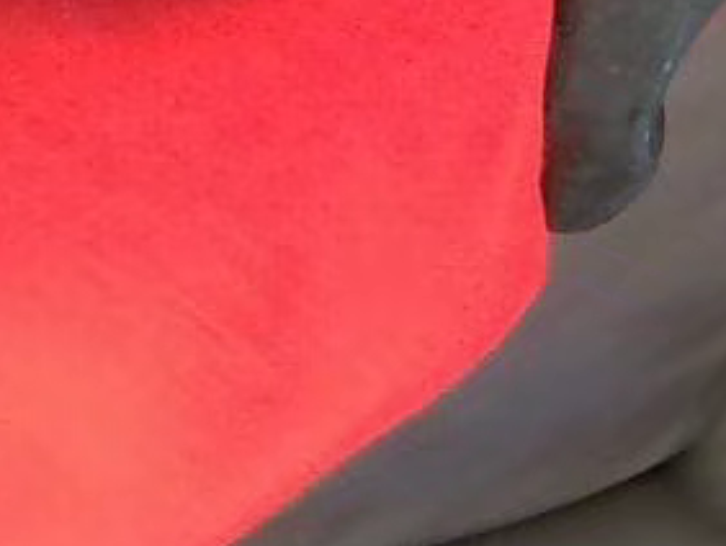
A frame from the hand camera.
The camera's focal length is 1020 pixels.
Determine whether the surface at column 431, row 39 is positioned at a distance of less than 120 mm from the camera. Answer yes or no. yes
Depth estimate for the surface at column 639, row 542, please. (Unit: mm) 875
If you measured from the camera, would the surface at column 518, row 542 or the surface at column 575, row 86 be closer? surface at column 575, row 86
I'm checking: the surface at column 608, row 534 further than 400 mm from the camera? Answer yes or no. yes
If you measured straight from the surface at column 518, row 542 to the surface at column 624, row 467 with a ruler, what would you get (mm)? 109
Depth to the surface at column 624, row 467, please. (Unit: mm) 869
